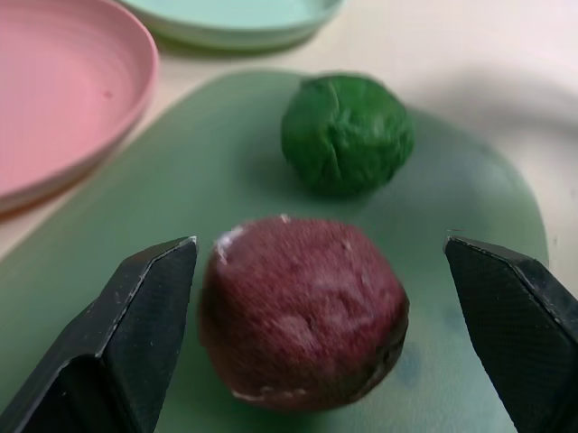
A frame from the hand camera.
the maroon fruit at (x=303, y=308) observed depth (cm) = 8.3
estimated depth of the green fruit at (x=346, y=130) (cm) = 14.1
the green fruit at (x=346, y=130) grasp width (cm) = 5.7
estimated width of the maroon fruit at (x=303, y=308) (cm) = 5.5
direct distance the maroon fruit at (x=303, y=308)–the green fruit at (x=346, y=130) (cm) = 8.3
